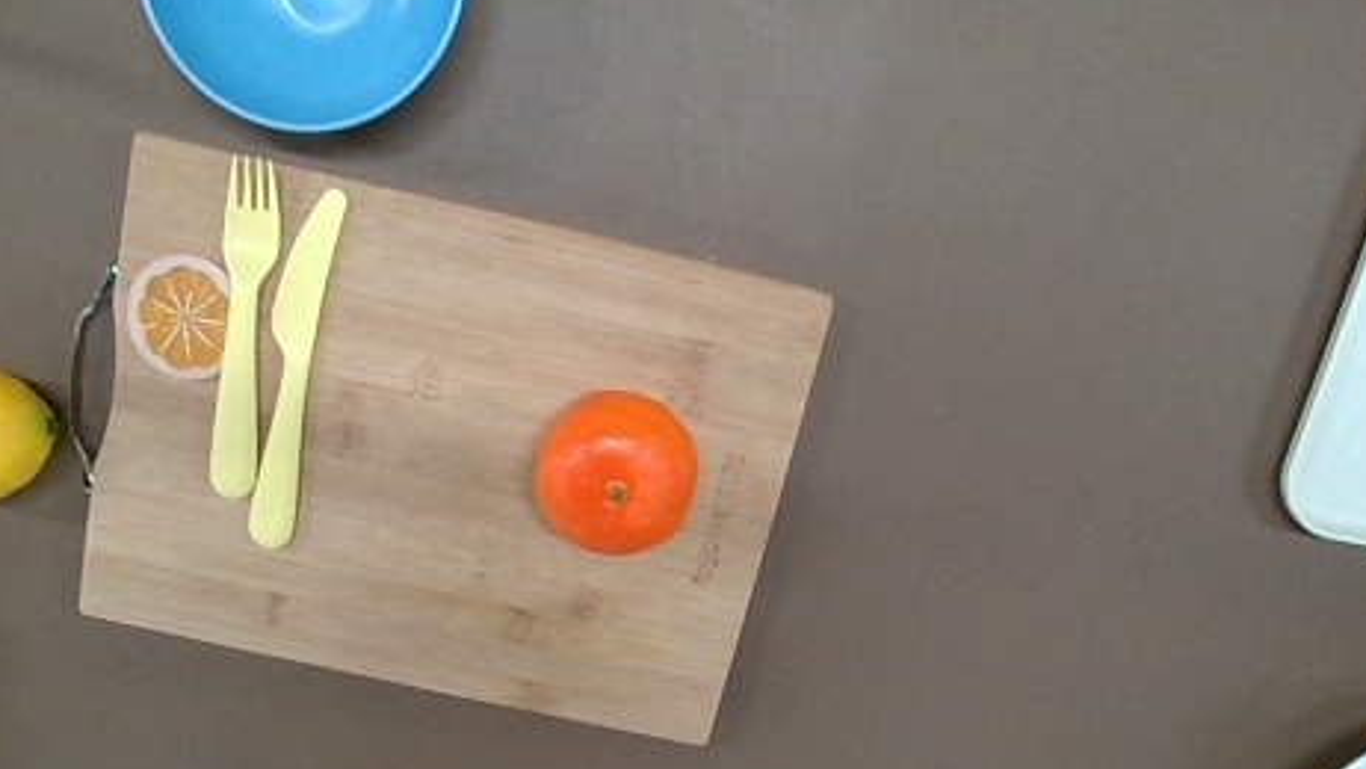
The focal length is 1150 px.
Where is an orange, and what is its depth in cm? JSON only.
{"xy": [619, 462], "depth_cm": 49.5}
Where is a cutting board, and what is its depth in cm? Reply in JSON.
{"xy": [474, 320], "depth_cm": 53.6}
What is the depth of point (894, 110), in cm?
52.1
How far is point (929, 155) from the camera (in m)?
0.527
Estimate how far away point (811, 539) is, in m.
0.577
